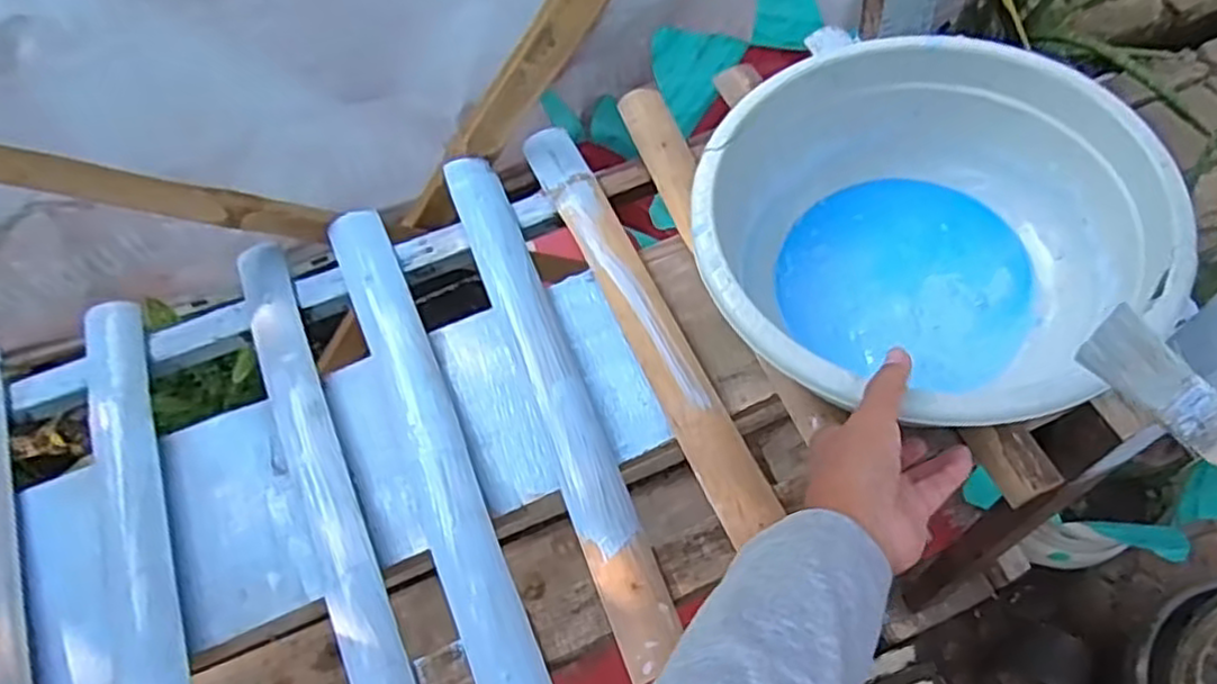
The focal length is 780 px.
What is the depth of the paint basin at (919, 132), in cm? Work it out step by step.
Endpoints: (692, 230), (1198, 233)
Physical size ≈ 34.7 cm
Size in the image = sqrt((1198 - 692)^2 + (233 - 230)^2) = 506 px
Depth = focal length * physical size / size in the image = 780 * 34.7 / 506 = 53.5 cm
